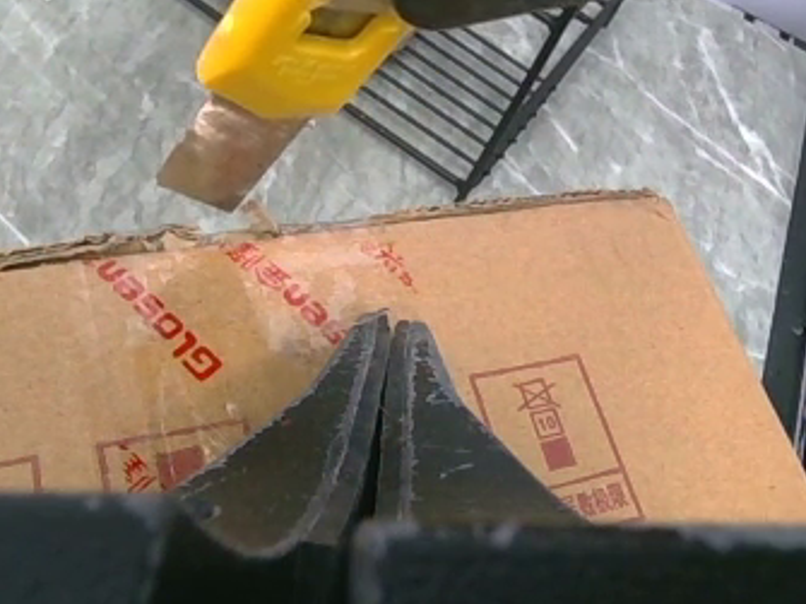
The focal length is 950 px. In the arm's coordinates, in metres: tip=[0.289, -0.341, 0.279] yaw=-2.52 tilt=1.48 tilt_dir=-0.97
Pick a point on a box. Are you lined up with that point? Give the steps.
Box: at (90, 366)
Going straight down, the gripper lands at: (394, 341)
Offset right in the picture ~ -0.045 m
Offset up in the picture ~ -0.010 m
Picture right, in the arm's axes = (cos(yaw), sin(yaw)) = (cos(-2.52), sin(-2.52)) = (-0.813, -0.582)
Picture up, in the arm's axes = (-sin(yaw), cos(yaw)) = (0.582, -0.813)
Move = offset right * picture right + offset up * picture up = -0.045 * (-0.813, -0.582) + (-0.010) * (0.582, -0.813) = (0.031, 0.034) m
Target = tip + move = (0.289, -0.341) + (0.031, 0.034) = (0.320, -0.307) m
Length of the move = sqrt(0.031**2 + 0.034**2) = 0.046 m
Lined up (within 0.02 m)? 0.046 >= 0.02, so no
